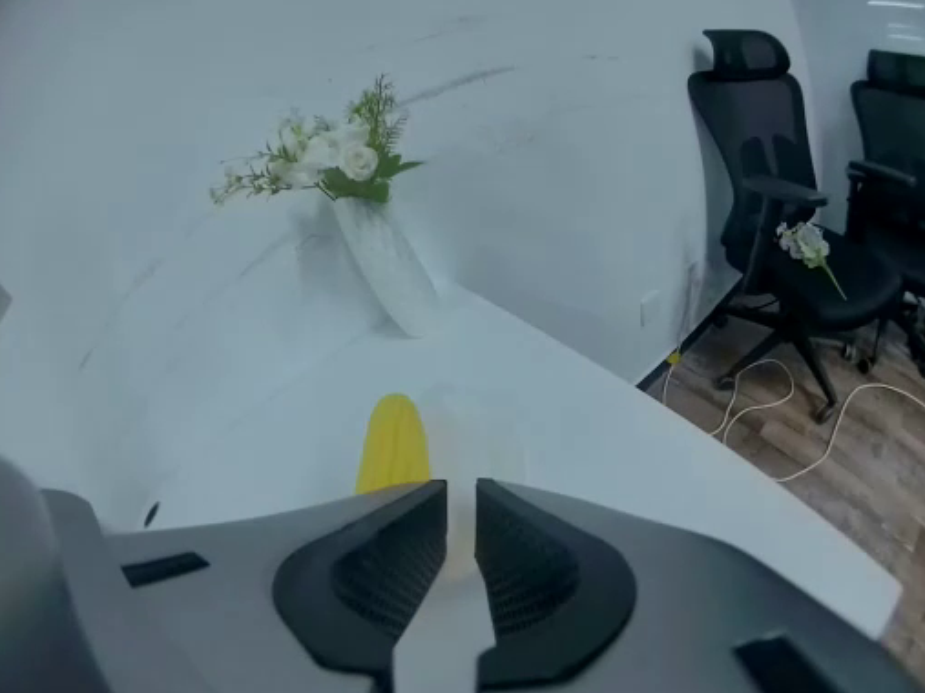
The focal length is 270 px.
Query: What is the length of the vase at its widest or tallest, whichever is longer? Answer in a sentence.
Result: The longest side of the vase is approximately 0.201 meters.
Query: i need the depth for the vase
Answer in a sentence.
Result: From where the picture was taken, the vase is about 0.349 meters away.
